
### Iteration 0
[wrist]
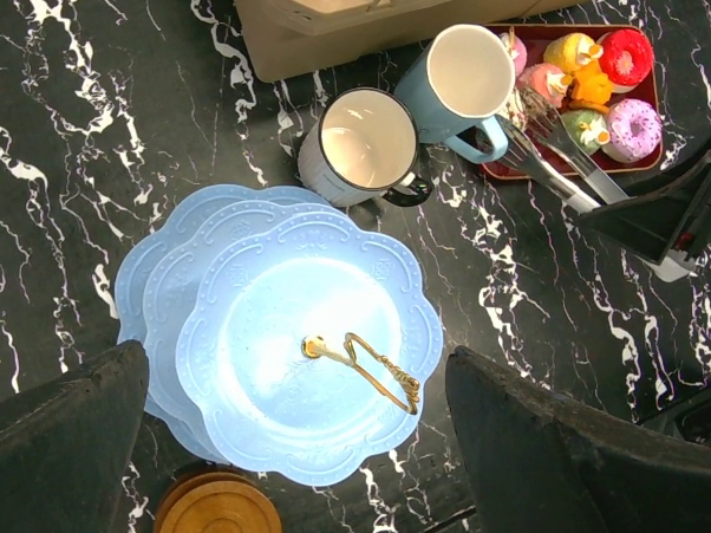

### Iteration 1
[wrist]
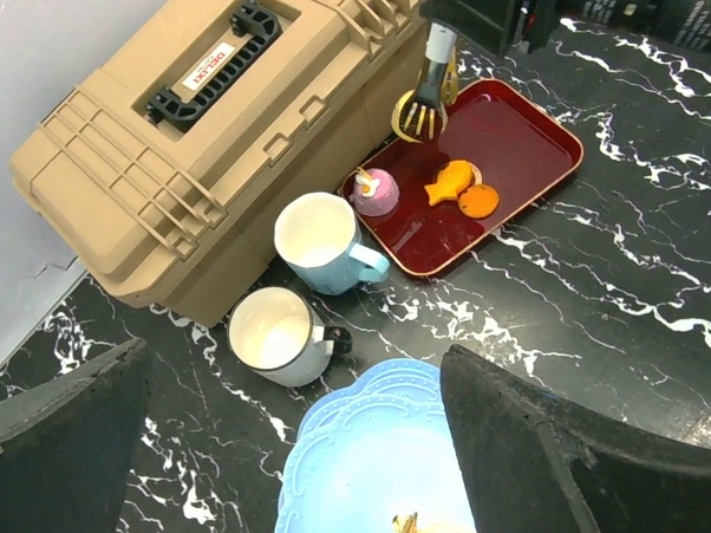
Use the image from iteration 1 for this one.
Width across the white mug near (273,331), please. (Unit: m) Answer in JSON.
{"estimate_m": 0.113}

